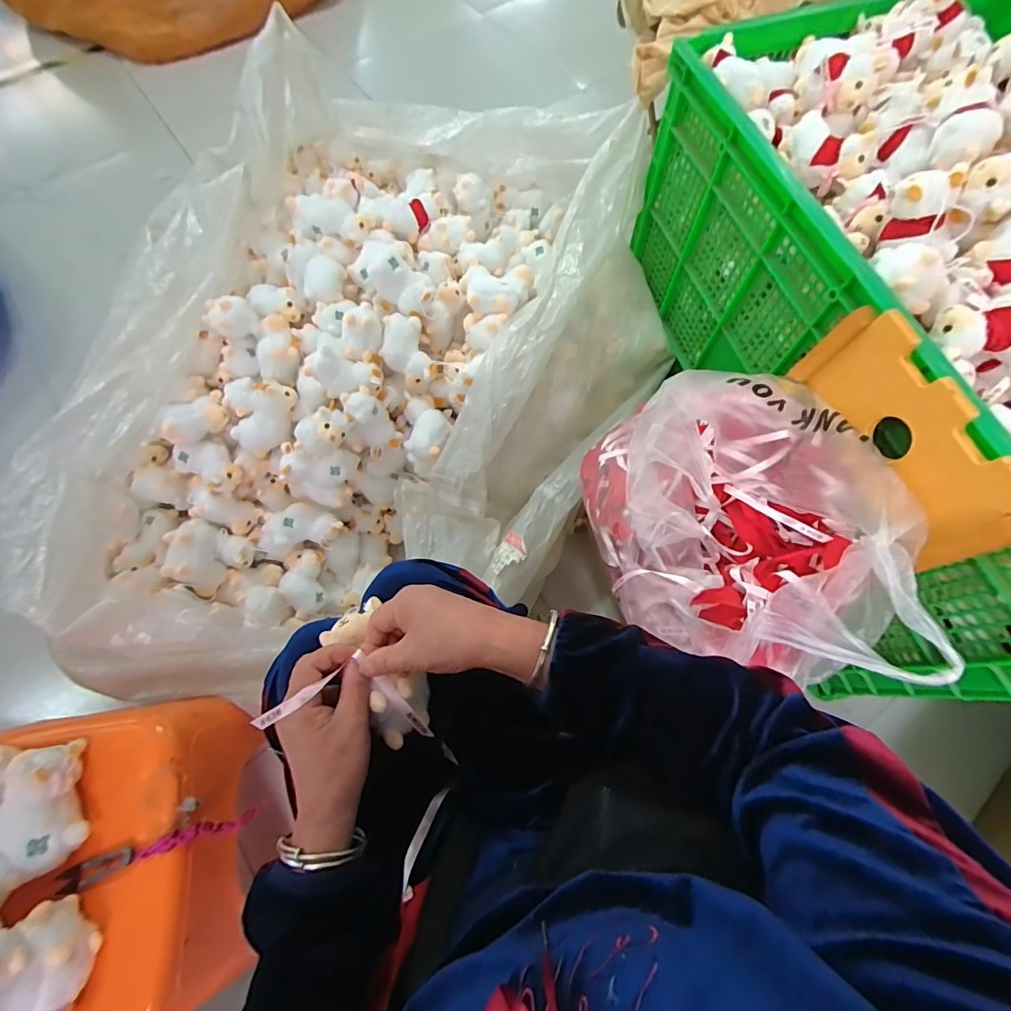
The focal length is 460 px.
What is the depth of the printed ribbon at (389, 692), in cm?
40.0
